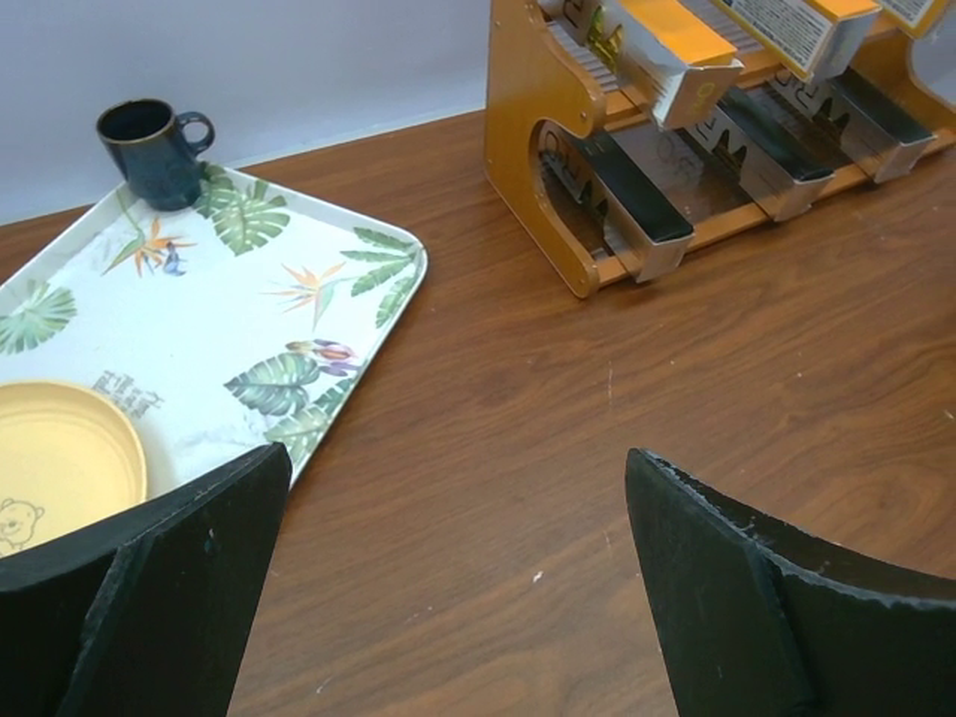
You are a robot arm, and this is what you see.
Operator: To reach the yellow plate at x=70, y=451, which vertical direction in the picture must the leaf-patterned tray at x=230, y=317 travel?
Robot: Down
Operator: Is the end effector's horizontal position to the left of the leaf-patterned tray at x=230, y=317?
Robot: No
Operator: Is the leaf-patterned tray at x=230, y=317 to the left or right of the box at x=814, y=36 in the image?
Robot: Left
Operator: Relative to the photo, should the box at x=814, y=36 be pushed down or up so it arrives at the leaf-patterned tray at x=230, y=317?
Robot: Down
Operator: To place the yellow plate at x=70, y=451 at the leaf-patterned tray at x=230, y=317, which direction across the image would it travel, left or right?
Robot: Right
